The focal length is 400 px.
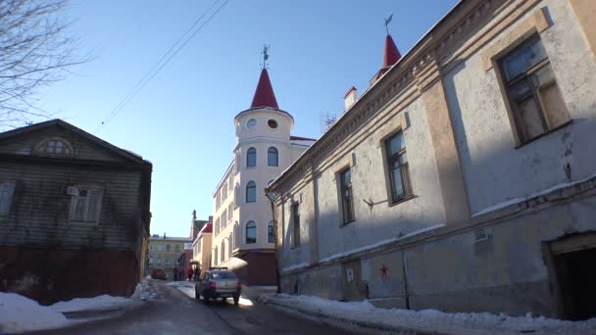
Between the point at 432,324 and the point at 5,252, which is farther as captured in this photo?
the point at 5,252

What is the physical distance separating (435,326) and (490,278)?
155 centimetres

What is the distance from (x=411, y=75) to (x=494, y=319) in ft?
21.6

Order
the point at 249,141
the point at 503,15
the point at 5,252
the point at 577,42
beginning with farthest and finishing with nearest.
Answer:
the point at 249,141
the point at 5,252
the point at 503,15
the point at 577,42

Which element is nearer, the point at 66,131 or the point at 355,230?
the point at 355,230

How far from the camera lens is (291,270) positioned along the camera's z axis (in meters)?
18.7

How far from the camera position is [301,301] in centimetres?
1541

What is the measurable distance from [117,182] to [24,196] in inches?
147

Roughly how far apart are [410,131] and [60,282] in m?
15.1

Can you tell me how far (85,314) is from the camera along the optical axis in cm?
1252

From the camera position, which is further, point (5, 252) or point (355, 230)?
point (5, 252)

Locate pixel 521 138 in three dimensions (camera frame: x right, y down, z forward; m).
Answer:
(4.50, -0.58, 8.05)

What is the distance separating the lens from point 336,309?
12.3 m

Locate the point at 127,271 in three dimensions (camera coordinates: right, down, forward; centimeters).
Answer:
(-768, 472, 1802)

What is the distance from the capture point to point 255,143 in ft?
110

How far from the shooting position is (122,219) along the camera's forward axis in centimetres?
1819

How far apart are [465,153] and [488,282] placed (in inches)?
114

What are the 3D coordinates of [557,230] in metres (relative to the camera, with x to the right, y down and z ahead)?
(4.58, 1.12, 7.04)

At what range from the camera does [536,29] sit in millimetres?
7773

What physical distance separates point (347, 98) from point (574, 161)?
64.0 feet

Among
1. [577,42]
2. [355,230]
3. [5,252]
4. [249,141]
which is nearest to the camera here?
[577,42]

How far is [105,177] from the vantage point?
18672 mm

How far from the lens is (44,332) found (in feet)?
29.2
